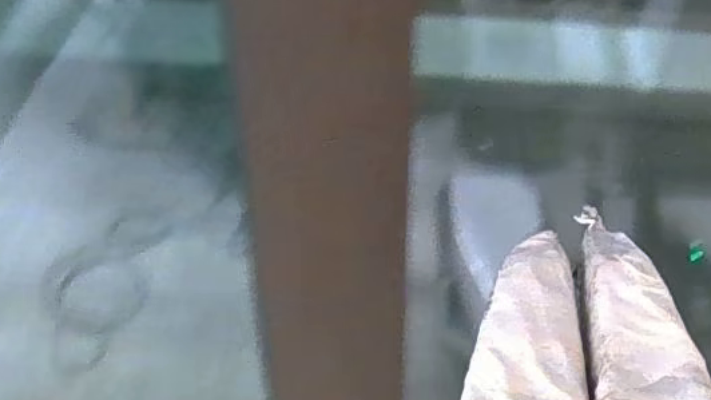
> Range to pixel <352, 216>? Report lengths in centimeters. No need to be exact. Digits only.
43
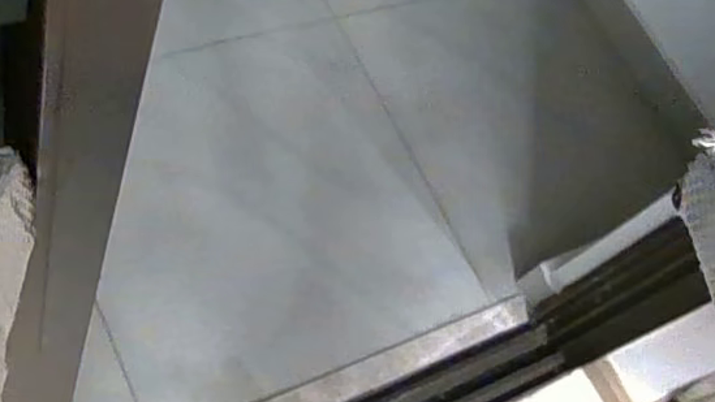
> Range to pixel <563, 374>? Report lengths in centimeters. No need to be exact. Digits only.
134
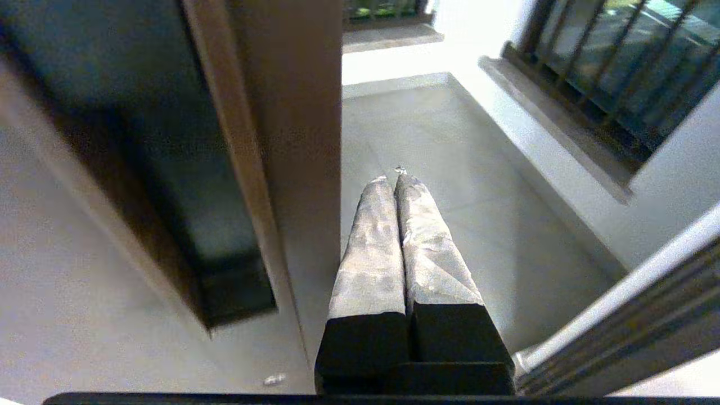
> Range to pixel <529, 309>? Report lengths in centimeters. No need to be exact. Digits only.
117
